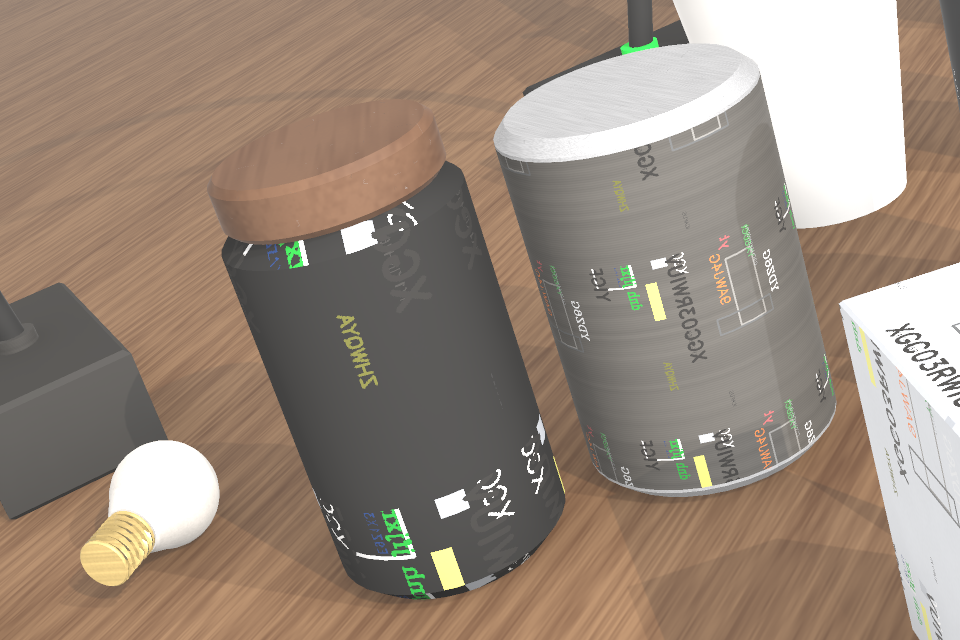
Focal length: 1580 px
Camera-to-bulb located at (x=151, y=509) range?
Answer:
About 48.2 cm.
Depth of the jar located at (x=389, y=347) from the viewer?
Answer:
About 39.7 cm.
Guess how far the can located at (x=670, y=267) is from the lens.
Answer:
About 40.8 cm.
does point (x=930, y=258) sit further than 90 cm away from the lens
Answer:
No.
Estimate the distance between the camera and point (x=542, y=493).
Answer:
About 43.3 cm.
In this picture, how far from the camera is point (x=713, y=256)?
Answer:
About 40.9 cm.
